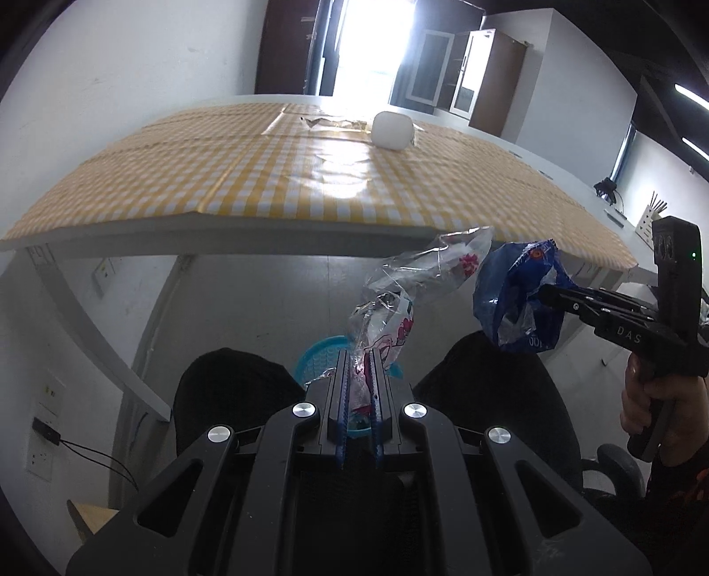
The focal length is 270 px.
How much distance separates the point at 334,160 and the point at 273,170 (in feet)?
0.28

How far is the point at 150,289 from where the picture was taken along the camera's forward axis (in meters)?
0.84

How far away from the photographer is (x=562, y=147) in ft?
6.39

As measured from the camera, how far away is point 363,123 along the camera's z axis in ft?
1.81

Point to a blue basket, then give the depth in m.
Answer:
(325,348), 0.713 m

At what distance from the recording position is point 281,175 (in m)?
0.25

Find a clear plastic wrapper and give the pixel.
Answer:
(399,305)

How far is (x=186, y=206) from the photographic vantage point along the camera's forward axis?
18.5cm

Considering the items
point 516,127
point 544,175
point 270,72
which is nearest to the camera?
point 544,175

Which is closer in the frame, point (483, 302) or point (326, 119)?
point (483, 302)

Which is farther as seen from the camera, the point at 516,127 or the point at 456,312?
the point at 516,127

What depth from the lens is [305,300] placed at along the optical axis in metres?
1.14

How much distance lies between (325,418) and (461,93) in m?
3.24

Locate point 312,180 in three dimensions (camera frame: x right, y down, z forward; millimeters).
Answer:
(-45, -112, 251)

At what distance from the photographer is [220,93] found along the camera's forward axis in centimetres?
116.3

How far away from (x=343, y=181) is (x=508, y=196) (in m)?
0.27

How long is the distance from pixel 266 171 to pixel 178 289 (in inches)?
41.86

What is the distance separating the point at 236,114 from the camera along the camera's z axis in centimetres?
52.3

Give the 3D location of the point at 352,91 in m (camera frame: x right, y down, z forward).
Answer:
(-0.071, -2.747, 2.972)
